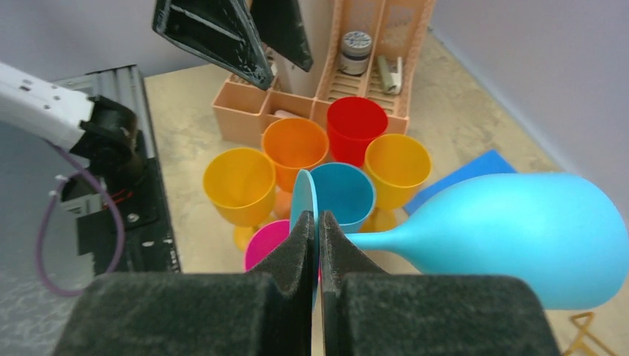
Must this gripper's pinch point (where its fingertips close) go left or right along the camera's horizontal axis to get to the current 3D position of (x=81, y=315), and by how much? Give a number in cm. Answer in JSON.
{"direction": "left", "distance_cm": 2.2}

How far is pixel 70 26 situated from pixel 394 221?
0.680 metres

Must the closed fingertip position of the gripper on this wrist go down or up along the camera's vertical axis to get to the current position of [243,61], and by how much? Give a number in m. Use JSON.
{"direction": "up", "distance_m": 0.101}

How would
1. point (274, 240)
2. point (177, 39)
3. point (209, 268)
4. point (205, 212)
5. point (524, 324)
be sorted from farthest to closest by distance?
point (205, 212) > point (209, 268) > point (274, 240) > point (177, 39) > point (524, 324)

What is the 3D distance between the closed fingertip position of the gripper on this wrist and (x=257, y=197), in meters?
0.295

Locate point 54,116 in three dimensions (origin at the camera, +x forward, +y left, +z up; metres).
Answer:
(0.378, 0.316, 0.079)

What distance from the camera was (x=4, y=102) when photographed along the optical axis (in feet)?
1.163

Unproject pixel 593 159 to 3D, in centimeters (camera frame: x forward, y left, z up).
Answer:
(58.6, -50.2, 4.5)

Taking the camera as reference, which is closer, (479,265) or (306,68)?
(479,265)

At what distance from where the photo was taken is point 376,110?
45.0 cm

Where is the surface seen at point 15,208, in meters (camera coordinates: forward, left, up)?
(0.499, 0.478, -0.039)

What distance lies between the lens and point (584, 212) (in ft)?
0.536

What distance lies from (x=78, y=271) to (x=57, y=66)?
17.00 inches

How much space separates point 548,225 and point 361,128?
1.115ft

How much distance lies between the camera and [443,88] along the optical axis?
72.8 cm

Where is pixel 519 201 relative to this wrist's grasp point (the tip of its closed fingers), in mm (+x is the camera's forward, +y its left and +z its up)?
(16, -105, 6)

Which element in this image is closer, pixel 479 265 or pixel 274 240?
pixel 479 265

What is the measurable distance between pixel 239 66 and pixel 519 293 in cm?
23.2

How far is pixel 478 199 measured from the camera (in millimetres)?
170

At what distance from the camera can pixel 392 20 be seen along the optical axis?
0.656m

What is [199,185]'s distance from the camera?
553mm

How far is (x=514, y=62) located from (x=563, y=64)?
0.341 feet

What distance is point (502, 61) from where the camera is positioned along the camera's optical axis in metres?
0.700

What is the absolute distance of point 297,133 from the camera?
440 millimetres

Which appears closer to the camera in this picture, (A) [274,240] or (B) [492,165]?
(A) [274,240]

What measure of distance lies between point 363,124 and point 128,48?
529 mm

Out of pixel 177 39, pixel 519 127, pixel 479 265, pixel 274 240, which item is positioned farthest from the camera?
pixel 519 127
